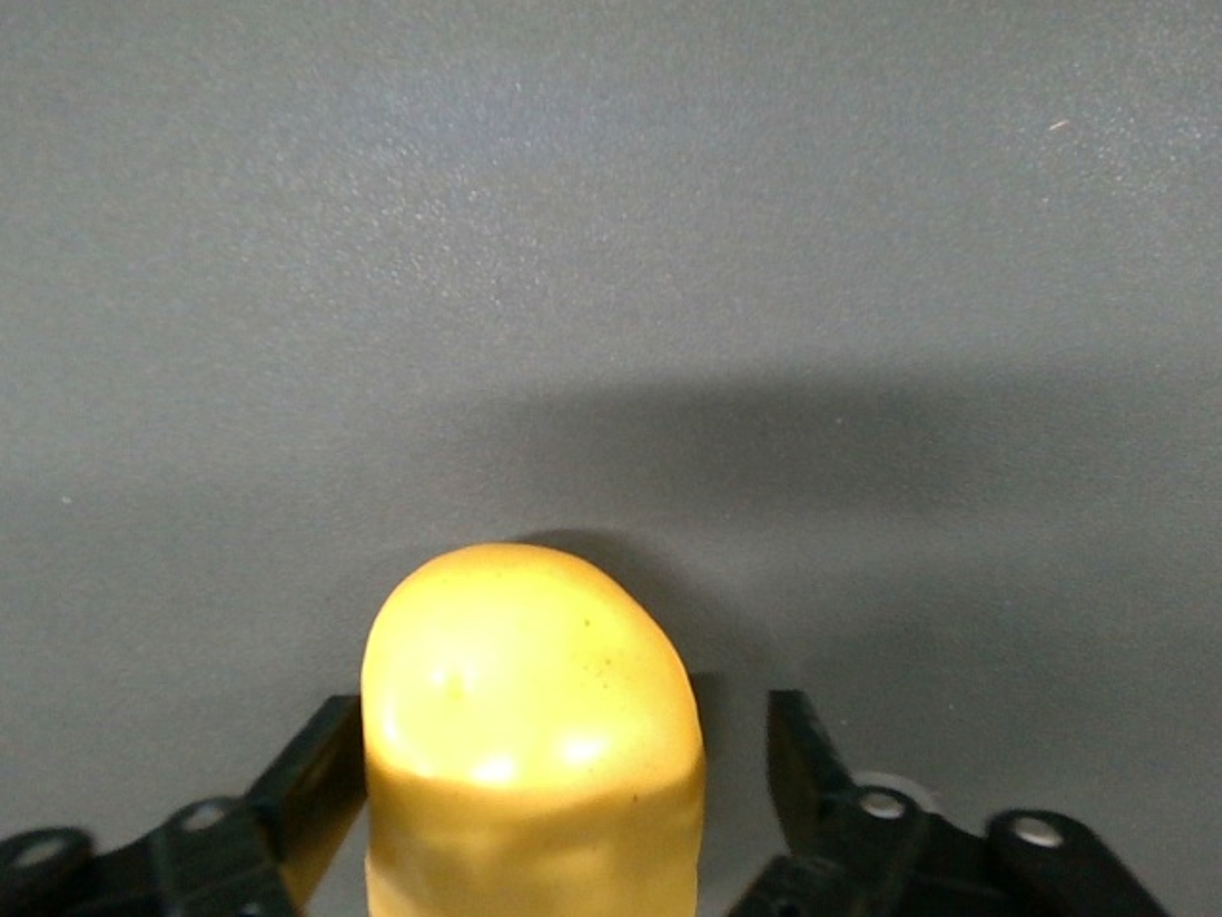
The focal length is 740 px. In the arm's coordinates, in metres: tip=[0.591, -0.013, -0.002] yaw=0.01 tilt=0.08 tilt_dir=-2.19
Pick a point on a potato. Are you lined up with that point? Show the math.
Potato: at (529, 738)
Where the gripper would land: (570, 746)
Gap right in the image ≈ -0.001 m
Gap up in the image ≈ 0.027 m
Image right, in the arm's axes = (cos(yaw), sin(yaw)) = (cos(0.01), sin(0.01)) = (1.000, 0.010)
Image up, in the arm's axes = (-sin(yaw), cos(yaw)) = (-0.010, 1.000)
Move = gap right × image right + gap up × image up = -0.001 × (1.000, 0.010) + 0.027 × (-0.010, 1.000) = (-0.001, 0.027) m
Target = tip + move = (0.591, -0.013) + (-0.001, 0.027) = (0.590, 0.014) m
Length of the move = √((-0.001)² + 0.027²) = 0.027 m
Lined up (within 0.02 m)? 0.027 ≥ 0.02, so no
